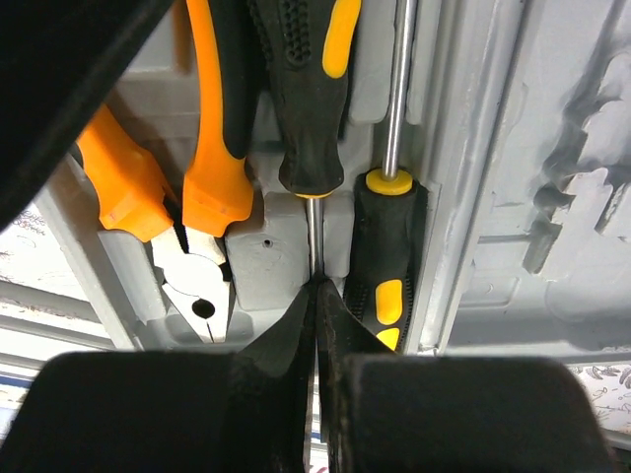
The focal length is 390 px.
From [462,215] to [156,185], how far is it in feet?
0.301

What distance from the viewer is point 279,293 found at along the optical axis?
0.134 meters

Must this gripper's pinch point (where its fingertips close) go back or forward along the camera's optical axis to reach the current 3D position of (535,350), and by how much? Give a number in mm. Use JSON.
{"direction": "forward", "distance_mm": 20}

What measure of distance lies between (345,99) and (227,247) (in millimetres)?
56

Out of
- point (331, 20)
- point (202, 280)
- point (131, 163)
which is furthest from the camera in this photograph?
point (202, 280)

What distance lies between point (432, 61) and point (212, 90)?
0.054m

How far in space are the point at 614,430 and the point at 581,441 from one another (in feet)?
1.073

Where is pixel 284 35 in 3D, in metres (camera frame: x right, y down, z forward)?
(-0.007, -0.044, 0.081)

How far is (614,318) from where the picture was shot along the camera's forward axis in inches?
6.97

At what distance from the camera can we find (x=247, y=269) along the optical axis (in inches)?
4.93

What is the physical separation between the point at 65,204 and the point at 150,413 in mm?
95

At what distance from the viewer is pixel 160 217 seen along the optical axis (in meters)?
0.111

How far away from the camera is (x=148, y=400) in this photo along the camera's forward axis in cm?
3.2

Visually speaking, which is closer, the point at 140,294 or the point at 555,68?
the point at 555,68

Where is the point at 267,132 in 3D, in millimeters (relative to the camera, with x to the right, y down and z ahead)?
(-14, -30, 108)

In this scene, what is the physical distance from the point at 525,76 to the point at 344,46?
0.049 m

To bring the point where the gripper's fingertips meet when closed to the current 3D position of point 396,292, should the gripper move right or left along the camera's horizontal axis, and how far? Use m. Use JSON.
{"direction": "right", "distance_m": 0.027}

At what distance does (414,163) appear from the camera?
11.4 centimetres

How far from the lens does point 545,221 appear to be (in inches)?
5.22

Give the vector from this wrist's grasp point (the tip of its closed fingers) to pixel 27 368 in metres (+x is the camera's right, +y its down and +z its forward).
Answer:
(-0.125, 0.036, 0.015)

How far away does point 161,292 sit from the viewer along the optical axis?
0.450ft

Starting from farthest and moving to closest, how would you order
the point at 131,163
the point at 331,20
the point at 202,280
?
the point at 202,280 → the point at 131,163 → the point at 331,20

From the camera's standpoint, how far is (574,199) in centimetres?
12.2

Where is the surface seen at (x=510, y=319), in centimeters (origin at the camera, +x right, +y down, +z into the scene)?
(8.4, 3.5, 16.8)

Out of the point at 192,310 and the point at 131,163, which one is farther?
the point at 192,310

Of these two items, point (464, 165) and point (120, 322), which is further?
point (120, 322)

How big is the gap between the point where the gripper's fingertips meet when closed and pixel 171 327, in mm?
63
